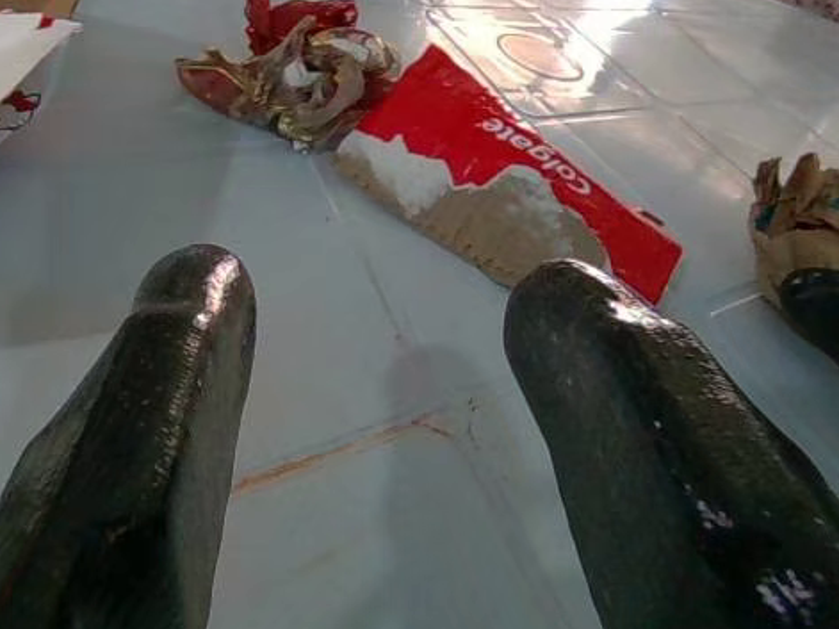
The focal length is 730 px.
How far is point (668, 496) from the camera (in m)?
0.065
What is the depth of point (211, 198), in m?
0.217
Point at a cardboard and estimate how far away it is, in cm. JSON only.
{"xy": [830, 218], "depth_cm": 23.5}
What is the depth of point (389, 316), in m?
0.196
